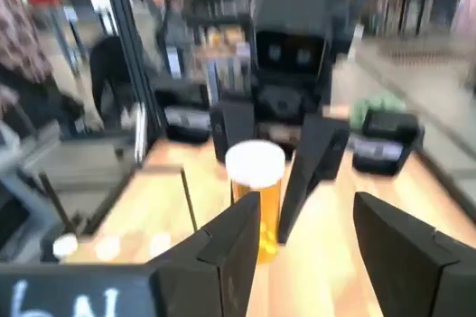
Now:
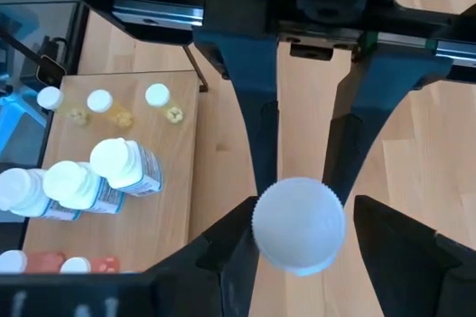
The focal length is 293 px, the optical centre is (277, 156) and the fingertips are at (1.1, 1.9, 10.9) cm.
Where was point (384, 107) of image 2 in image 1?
[314, 155]
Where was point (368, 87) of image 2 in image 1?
[304, 143]
